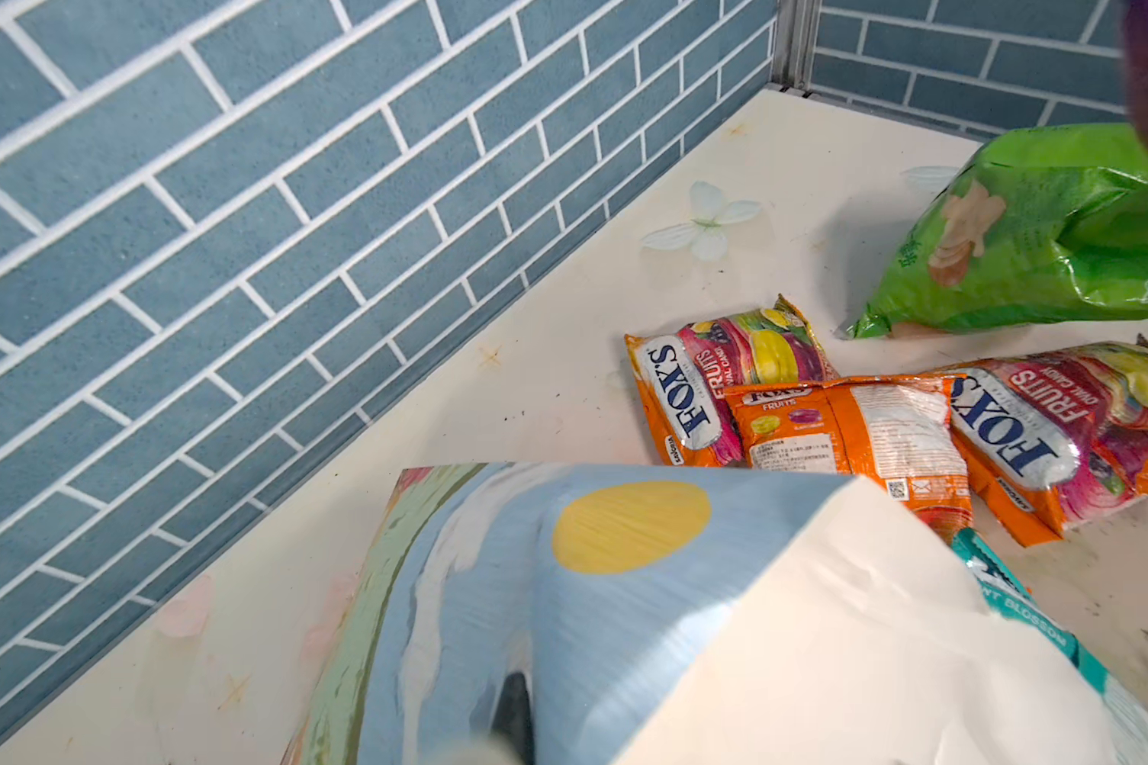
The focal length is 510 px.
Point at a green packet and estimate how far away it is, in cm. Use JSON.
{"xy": [1056, 233], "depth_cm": 28.9}
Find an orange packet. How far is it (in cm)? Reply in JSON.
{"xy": [873, 426], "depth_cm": 31.0}
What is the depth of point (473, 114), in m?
0.425
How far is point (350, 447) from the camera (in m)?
0.495
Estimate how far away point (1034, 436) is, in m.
0.286
